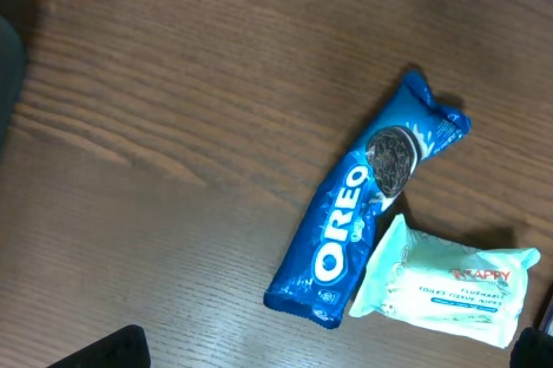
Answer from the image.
**How deep is the blue Oreo pack at (417, 125) relative to the fingertips, in the gripper's pointing direction? Report lengths in m.**
0.192

**Along the gripper's pointing direction, how far is the fingertip plane from the pale green tissue pack at (447, 287)? Report lengths in m.**
0.142

**For the hand to aim right at the blue Oreo pack at (417, 125), up or down according to its camera?**
up

**What's the sideways correction so the jaws line up with the blue Oreo pack at (417, 125)? Report lengths in m. Positive means right.**
0.061

